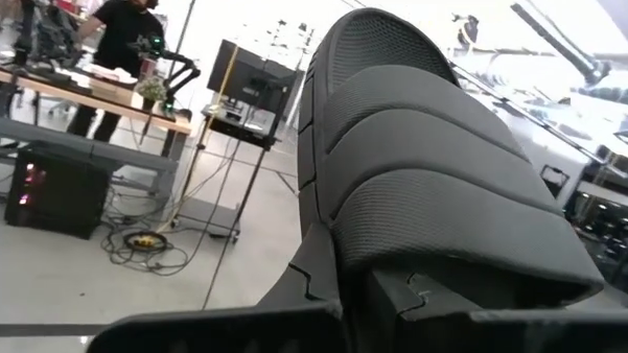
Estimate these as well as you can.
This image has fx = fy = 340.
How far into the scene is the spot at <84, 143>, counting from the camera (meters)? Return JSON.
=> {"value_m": 2.094}
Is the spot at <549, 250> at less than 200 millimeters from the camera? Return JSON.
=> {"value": true}
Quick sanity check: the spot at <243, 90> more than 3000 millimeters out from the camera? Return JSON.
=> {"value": false}
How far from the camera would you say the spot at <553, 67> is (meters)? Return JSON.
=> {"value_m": 3.937}
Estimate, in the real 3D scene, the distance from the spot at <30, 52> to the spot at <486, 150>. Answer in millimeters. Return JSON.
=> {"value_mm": 2861}
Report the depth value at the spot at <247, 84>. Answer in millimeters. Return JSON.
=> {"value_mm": 2399}
